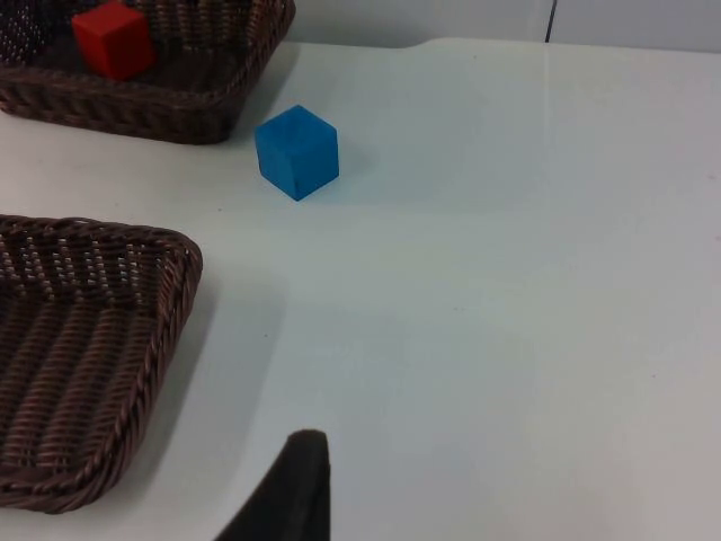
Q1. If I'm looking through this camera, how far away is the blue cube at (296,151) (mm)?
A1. The depth is 538 millimeters.

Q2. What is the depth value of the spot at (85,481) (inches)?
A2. About 13.8 inches from the camera.

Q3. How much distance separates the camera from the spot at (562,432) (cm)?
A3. The depth is 42.8 centimeters.

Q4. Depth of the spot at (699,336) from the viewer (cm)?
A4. About 47.5 centimeters.

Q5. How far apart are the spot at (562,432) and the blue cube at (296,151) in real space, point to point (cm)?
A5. Just about 28.5 centimeters.

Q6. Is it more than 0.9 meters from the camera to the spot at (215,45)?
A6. no

